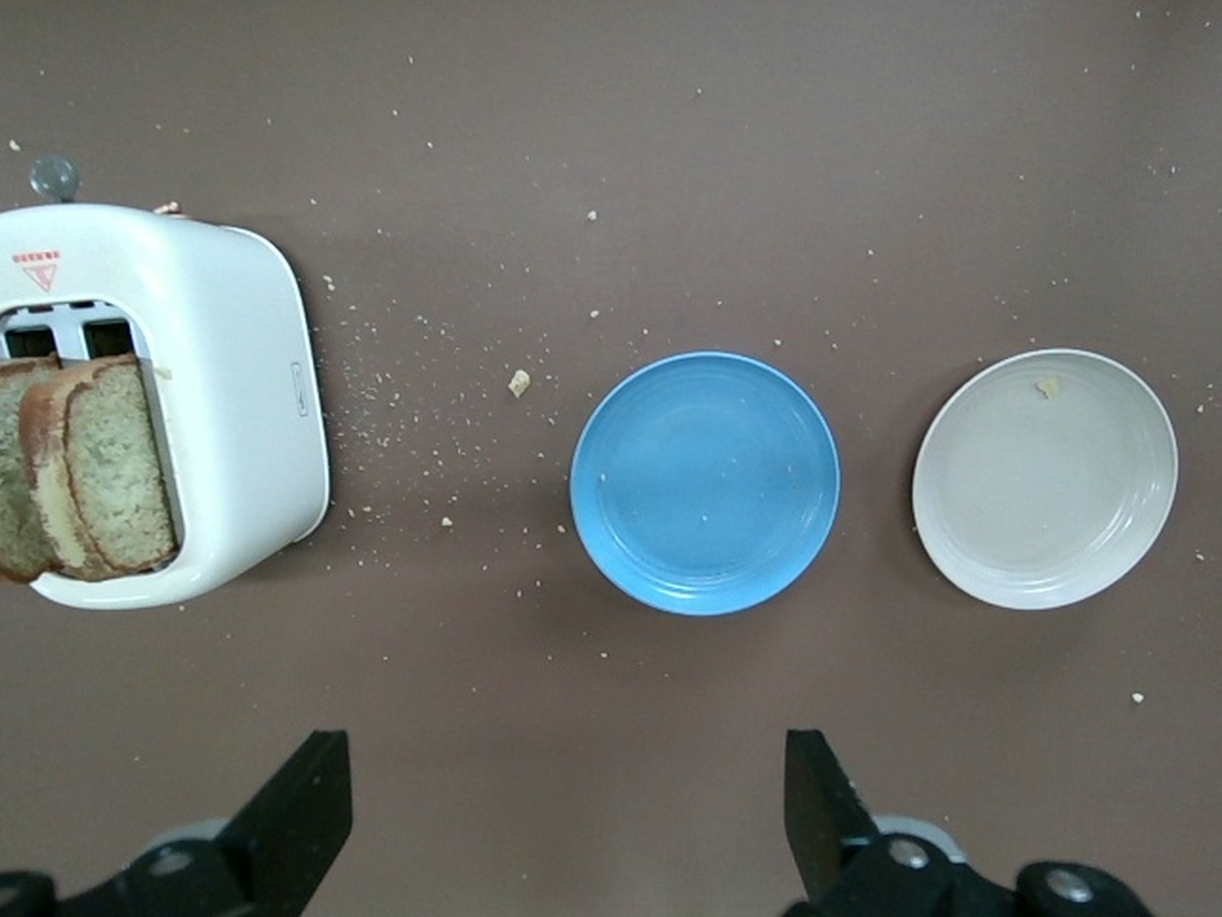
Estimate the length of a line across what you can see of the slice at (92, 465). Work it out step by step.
True size ≈ 10.3 cm
Edge pixels: (72, 366), (116, 576)
Size in the image = sqrt((116 - 72)^2 + (576 - 366)^2) = 215 px
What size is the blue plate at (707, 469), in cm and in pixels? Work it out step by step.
True size ≈ 19.7 cm
Edge pixels: (610, 578), (799, 389)
Size in the image = sqrt((799 - 610)^2 + (578 - 389)^2) = 267 px
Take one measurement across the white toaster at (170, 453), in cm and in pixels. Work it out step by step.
True size ≈ 21.1 cm
Edge pixels: (136, 211), (191, 597)
Size in the image = sqrt((191 - 136)^2 + (597 - 211)^2) = 390 px
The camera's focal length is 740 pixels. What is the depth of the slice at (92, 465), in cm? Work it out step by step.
Depth = focal length * true size / size in the image = 740 * 10.3 / 215 = 35.5 cm
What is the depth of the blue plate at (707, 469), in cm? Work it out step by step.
Depth = focal length * true size / size in the image = 740 * 19.7 / 267 = 54.6 cm
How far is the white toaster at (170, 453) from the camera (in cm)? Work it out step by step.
Depth = focal length * true size / size in the image = 740 * 21.1 / 390 = 40.0 cm
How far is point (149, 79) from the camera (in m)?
0.51
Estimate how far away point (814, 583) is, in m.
0.58
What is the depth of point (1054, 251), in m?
0.54
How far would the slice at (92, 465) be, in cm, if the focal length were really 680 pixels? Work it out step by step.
Depth = focal length * true size / size in the image = 680 * 10.3 / 215 = 32.6 cm
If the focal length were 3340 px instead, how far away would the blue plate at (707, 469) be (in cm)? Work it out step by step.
Depth = focal length * true size / size in the image = 3340 * 19.7 / 267 = 246.4 cm
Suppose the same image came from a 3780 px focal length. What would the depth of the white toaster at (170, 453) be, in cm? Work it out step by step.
Depth = focal length * true size / size in the image = 3780 * 21.1 / 390 = 204.5 cm
